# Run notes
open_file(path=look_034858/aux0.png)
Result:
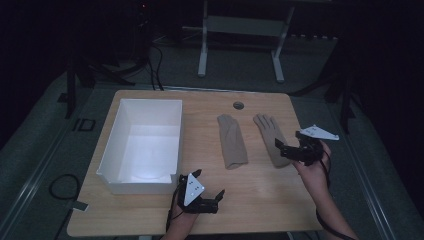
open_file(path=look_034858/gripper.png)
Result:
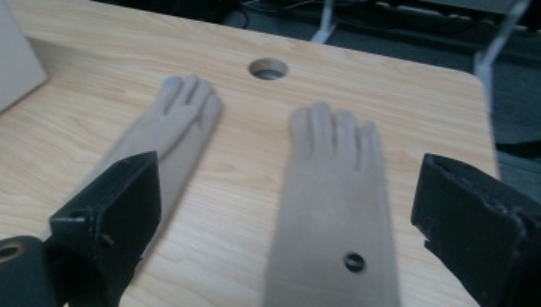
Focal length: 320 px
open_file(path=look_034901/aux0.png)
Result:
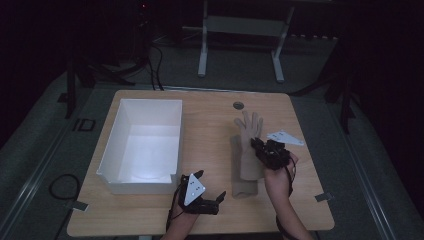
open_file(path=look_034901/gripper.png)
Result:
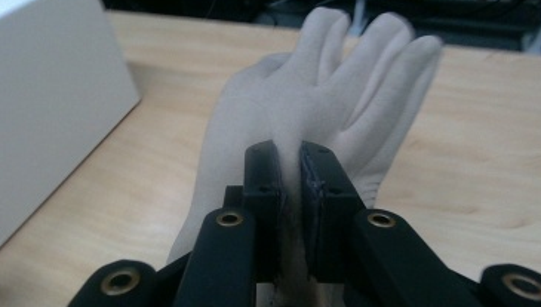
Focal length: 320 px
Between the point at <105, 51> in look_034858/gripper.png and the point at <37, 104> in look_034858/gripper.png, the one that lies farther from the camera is the point at <105, 51> in look_034858/gripper.png.
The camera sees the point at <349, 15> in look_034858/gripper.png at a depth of 73 inches.
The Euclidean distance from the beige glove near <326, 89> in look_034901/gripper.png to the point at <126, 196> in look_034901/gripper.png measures 9 inches.
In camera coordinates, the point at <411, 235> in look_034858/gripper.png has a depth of 10 inches.
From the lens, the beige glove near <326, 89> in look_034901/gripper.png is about 5 inches away.
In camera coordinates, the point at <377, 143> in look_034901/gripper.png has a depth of 5 inches.
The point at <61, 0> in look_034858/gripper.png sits 21 inches from the camera.
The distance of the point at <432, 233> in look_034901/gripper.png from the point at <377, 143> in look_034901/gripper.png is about 6 inches.
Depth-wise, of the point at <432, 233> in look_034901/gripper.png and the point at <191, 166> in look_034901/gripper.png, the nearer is the point at <432, 233> in look_034901/gripper.png.
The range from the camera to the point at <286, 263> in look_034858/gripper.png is 9 inches.
